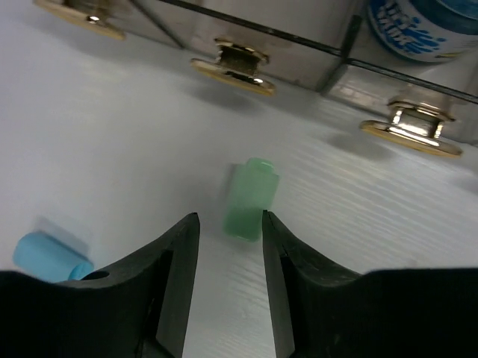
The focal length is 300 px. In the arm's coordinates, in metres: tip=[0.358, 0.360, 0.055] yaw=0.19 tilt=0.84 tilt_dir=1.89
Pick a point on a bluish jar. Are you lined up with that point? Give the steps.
Bluish jar: at (422, 30)
Going straight down, the gripper lands at: (233, 216)
Offset right in the image: about 0.081 m
Offset up in the image: about 0.079 m
Image right, in the arm's axes = (cos(yaw), sin(yaw)) = (cos(0.19), sin(0.19)) = (0.982, 0.189)
Image up, in the arm's axes = (-sin(yaw), cos(yaw)) = (-0.189, 0.982)
Move = offset right * image right + offset up * image up = 0.081 * (0.982, 0.189) + 0.079 * (-0.189, 0.982) = (0.065, 0.093) m
Goal = tip + move = (0.358, 0.360) + (0.065, 0.093) = (0.423, 0.453) m
Distance to move = sqrt(0.065^2 + 0.093^2) = 0.113 m
Lined up (within 0.02 m)? 0.113 >= 0.02, so no
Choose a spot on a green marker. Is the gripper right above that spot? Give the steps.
Green marker: at (255, 183)
Going straight down, the gripper lands at: (233, 216)
Offset right in the image: about 0.012 m
Offset up in the image: about 0.018 m
Image right, in the arm's axes = (cos(yaw), sin(yaw)) = (cos(0.19), sin(0.19)) = (0.982, 0.189)
Image up, in the arm's axes = (-sin(yaw), cos(yaw)) = (-0.189, 0.982)
Move = offset right * image right + offset up * image up = 0.012 * (0.982, 0.189) + 0.018 * (-0.189, 0.982) = (0.008, 0.020) m
Goal = tip + move = (0.358, 0.360) + (0.008, 0.020) = (0.366, 0.380) m
Distance to move = sqrt(0.008^2 + 0.020^2) = 0.022 m
Lined up (within 0.02 m)? 0.022 >= 0.02, so no
